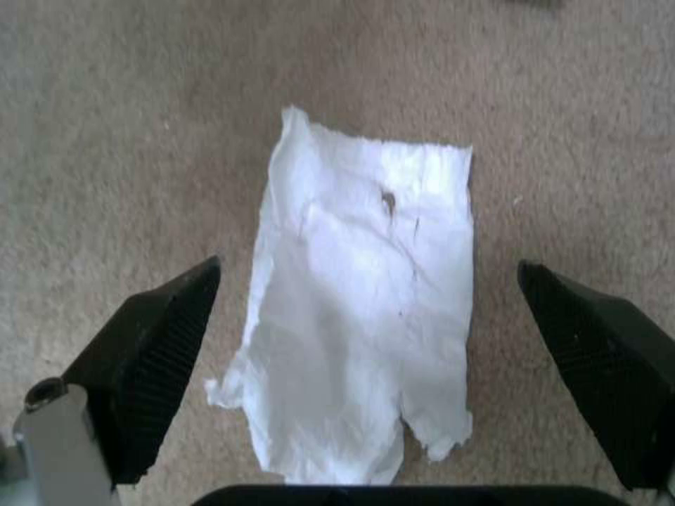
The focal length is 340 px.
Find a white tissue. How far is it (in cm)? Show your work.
Location: (352, 348)
Edge pixels: (250, 286), (467, 335)
Apparent size = √((467 − 250)² + (335 − 286)²) = 222 px
True size ≈ 9.7 cm
Distance = focal length × true size / apparent size = 340 × 9.7 / 222 = 14.9 cm
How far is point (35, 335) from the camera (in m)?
0.185
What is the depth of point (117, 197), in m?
0.196
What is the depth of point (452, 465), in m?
0.143
